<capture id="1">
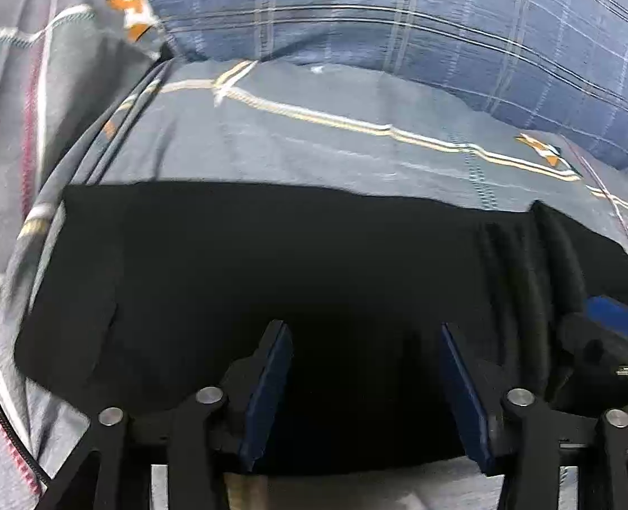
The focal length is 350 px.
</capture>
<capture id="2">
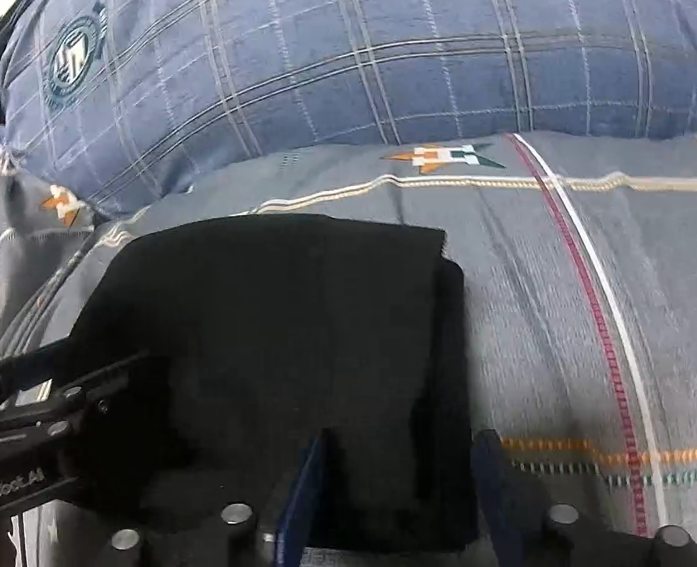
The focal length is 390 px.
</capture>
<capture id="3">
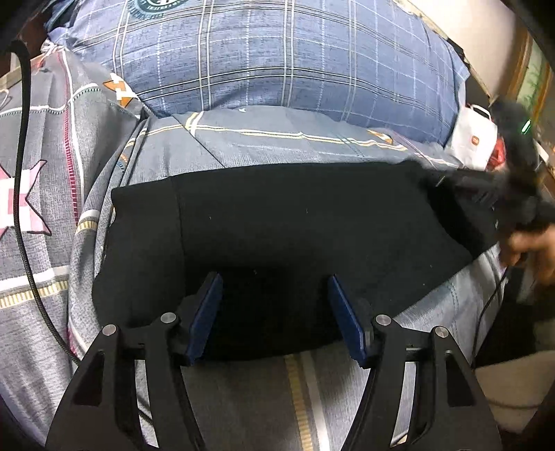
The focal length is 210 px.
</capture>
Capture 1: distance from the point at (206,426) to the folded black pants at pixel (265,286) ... 86 millimetres
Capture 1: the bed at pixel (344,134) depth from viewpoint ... 265 millimetres
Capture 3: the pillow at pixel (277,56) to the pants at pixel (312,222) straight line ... 355 millimetres
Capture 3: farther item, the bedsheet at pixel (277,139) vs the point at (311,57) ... the point at (311,57)
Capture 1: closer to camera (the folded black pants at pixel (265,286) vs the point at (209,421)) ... the point at (209,421)
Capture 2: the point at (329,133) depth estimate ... 425 millimetres
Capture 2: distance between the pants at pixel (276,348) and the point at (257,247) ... 50 millimetres
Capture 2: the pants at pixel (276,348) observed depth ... 142 millimetres
